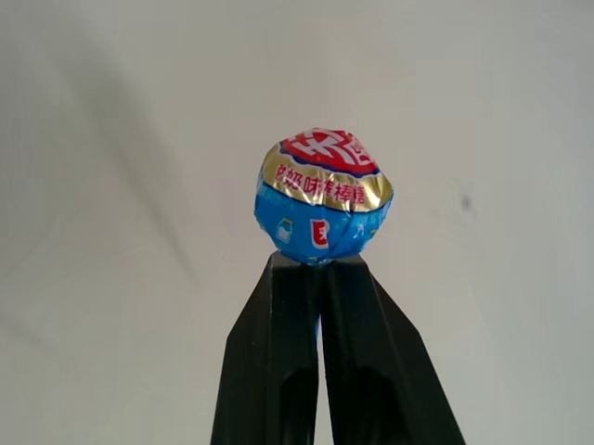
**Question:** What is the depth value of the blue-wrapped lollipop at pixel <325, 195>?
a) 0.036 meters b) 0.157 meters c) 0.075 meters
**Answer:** c)

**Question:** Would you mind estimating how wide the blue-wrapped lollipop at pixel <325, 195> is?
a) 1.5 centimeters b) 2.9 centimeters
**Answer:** b)

